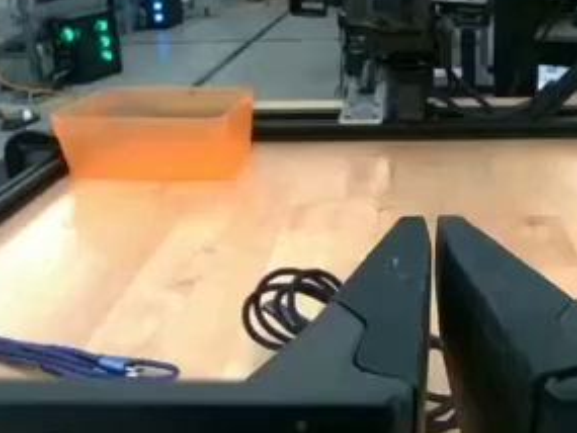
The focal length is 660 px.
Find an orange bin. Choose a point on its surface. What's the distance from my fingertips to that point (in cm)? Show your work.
Where the fingertips would meet: pixel (432, 258), depth ≈ 11.0 cm
Orange bin: pixel (144, 134), depth ≈ 64.8 cm
Forward = object depth − fingertip depth = 64.8 − 11.0 = 53.8 cm
Right of the fingertips ≈ -23.5 cm
Down from the fingertips ≈ -2.8 cm
Straight-line distance = √(forward² + right² + down²) = √(53.8² + (-23.5)² + (-2.8)²) = 58.8 cm
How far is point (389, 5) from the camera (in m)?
0.557
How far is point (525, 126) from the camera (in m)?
0.753
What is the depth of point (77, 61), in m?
4.585
